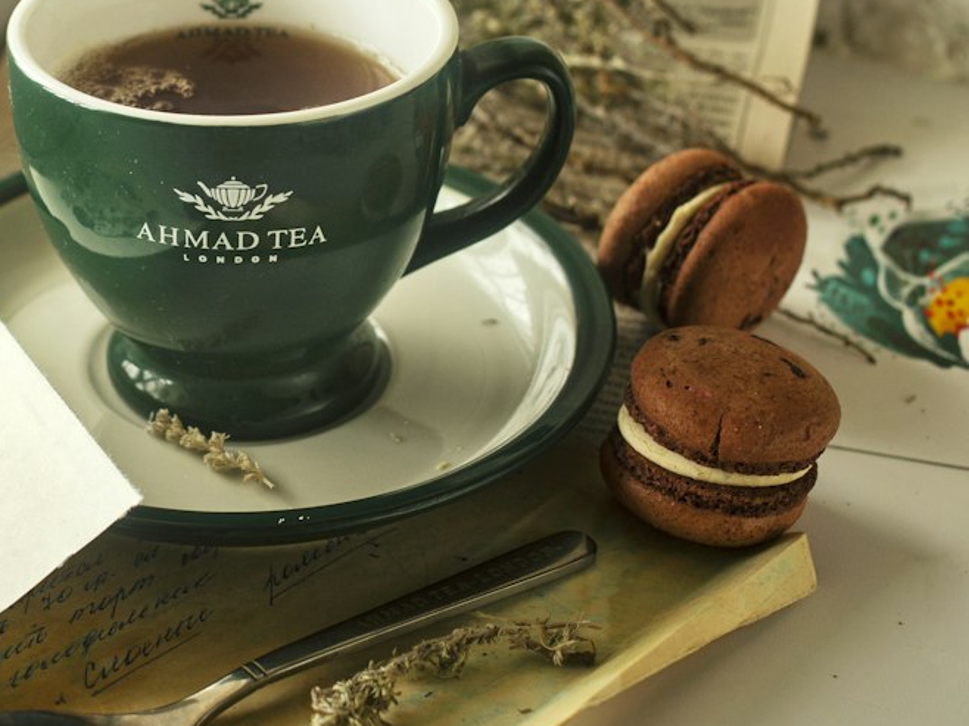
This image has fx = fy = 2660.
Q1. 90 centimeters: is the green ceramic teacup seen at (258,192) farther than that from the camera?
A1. no

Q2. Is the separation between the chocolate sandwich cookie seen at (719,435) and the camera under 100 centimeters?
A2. yes

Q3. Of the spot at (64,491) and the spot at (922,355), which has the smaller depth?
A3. spot at (64,491)

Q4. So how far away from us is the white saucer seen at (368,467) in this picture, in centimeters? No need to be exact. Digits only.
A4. 56

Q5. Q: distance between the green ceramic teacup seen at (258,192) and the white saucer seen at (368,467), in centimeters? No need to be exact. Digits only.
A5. 7

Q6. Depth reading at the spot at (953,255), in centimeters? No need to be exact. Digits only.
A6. 65

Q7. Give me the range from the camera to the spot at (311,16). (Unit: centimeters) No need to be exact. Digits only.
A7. 59

